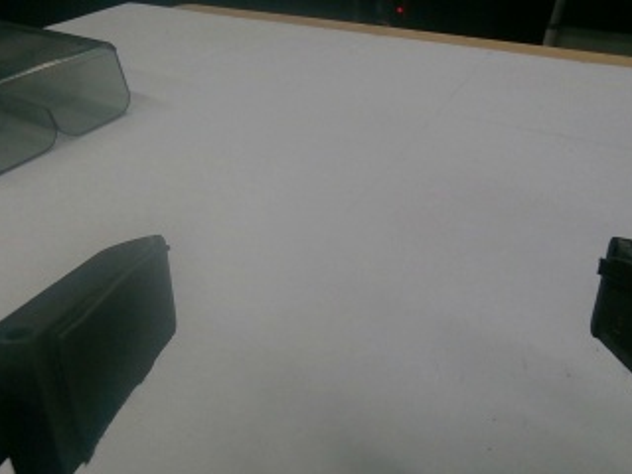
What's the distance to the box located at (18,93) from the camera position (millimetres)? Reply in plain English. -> Roughly 267 mm.
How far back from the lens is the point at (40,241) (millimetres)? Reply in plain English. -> Somewhere near 221 mm.
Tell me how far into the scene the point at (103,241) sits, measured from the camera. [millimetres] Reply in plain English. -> 216 mm, roughly.
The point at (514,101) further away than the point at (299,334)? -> yes
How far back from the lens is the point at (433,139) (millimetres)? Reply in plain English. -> The depth is 272 mm.
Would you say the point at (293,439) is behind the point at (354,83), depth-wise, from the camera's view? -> no
